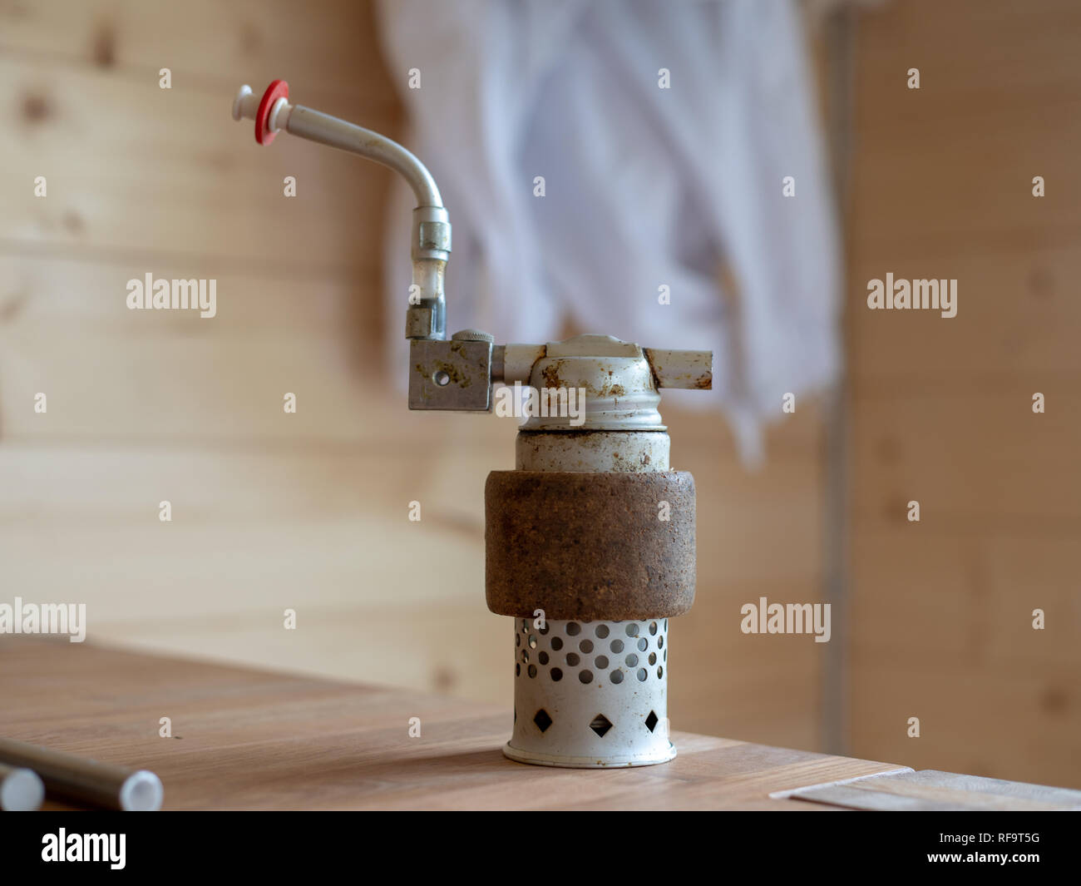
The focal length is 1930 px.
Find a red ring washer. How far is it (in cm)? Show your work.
Position in the image: (266, 109)
Edge pixels: (259, 141), (278, 80)
Span in pixels = √((278 - 259)² + (141 - 80)²) = 64 px
True span ≈ 2.1 cm
Depth = focal length × true span / span in pixels = 1930 × 2.1 / 64 = 63.3 cm
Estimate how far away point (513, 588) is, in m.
0.613
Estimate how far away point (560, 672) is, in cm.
61.2
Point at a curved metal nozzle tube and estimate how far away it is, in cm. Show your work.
Position in the image: (388, 155)
Edge pixels: (276, 80), (444, 338)
Span in pixels = √((444 - 276)² + (338 - 80)²) = 308 px
True span ≈ 10.1 cm
Depth = focal length × true span / span in pixels = 1930 × 10.1 / 308 = 63.3 cm
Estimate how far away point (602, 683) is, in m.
0.609
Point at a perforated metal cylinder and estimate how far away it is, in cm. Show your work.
Position in the image: (590, 692)
Edge pixels: (515, 697), (666, 690)
Span in pixels = √((666 - 515)² + (697 - 690)²) = 151 px
True span ≈ 4.8 cm
Depth = focal length × true span / span in pixels = 1930 × 4.8 / 151 = 61.4 cm
